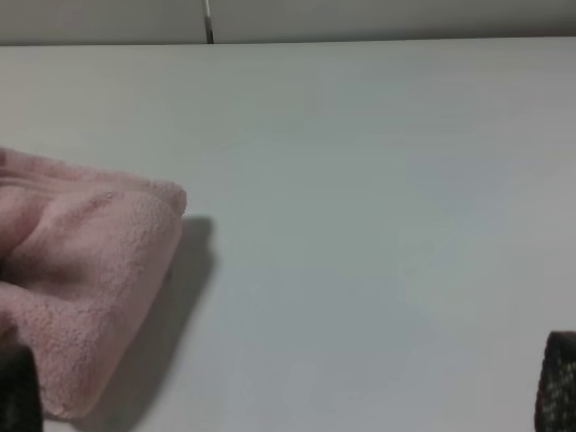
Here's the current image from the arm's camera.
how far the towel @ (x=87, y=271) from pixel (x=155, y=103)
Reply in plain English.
Approximately 31 cm.

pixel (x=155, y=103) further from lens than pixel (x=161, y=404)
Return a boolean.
true

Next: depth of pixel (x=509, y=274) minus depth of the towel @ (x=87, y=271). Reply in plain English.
Close to 11 cm.

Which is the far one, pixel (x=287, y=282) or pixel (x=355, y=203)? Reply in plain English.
My answer is pixel (x=355, y=203).

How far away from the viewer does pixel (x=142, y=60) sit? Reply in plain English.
It's about 65 cm away.

